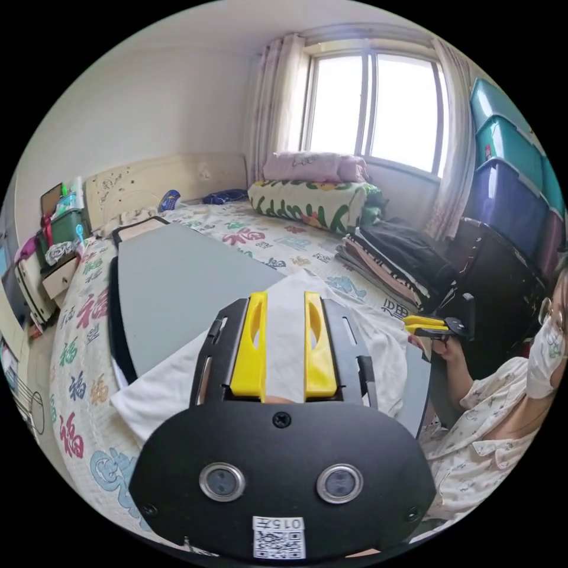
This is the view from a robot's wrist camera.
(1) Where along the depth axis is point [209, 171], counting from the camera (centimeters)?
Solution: about 185.9 centimeters
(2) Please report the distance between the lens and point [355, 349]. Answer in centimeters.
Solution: about 7.7 centimeters
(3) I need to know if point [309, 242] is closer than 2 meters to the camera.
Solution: yes
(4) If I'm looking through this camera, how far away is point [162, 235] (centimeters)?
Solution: about 90.4 centimeters
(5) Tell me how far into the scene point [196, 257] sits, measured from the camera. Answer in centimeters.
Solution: about 65.7 centimeters
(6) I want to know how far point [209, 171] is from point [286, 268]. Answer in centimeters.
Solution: about 229.2 centimeters
